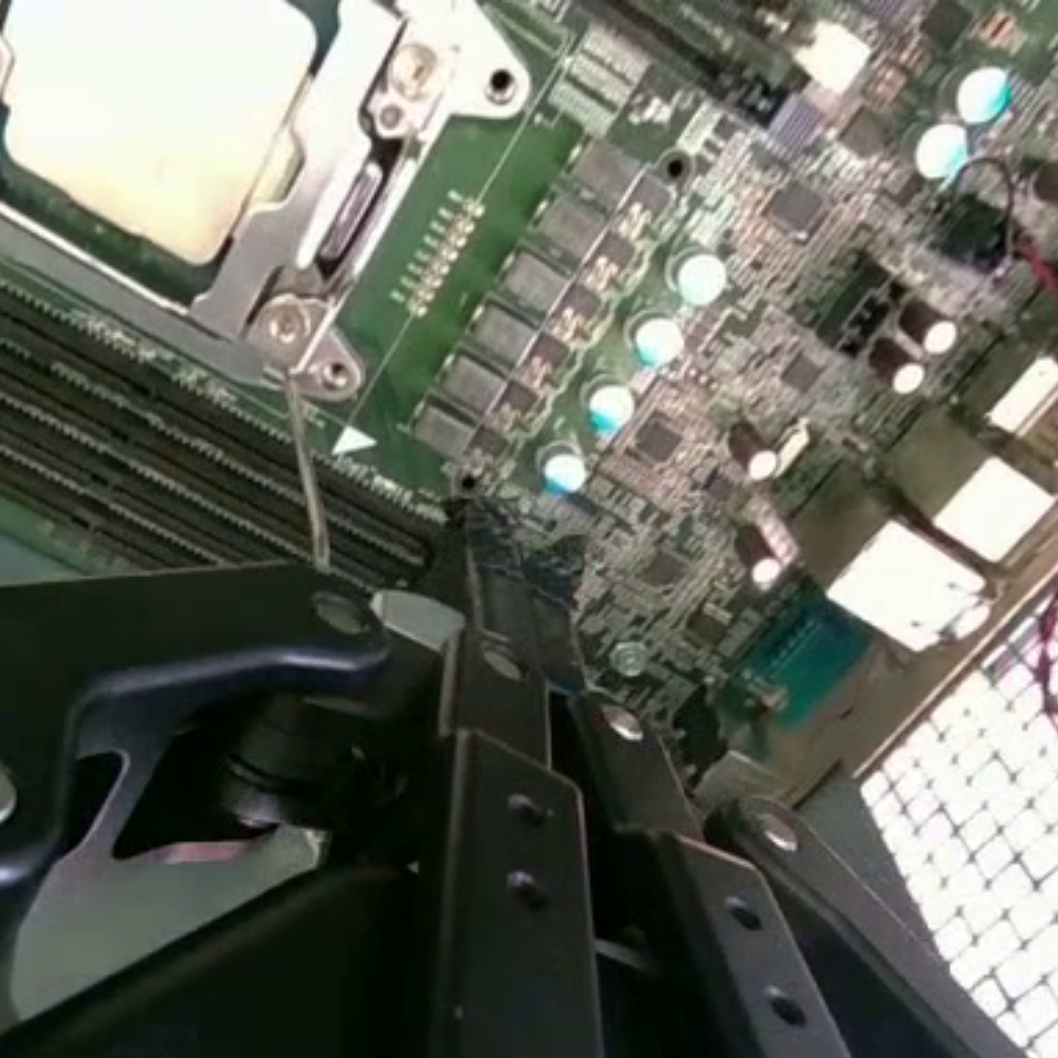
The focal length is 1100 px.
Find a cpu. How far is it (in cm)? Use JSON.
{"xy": [148, 112], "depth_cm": 17.3}
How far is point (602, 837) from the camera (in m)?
0.105
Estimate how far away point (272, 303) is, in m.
0.190
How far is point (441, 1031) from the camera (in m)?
0.066
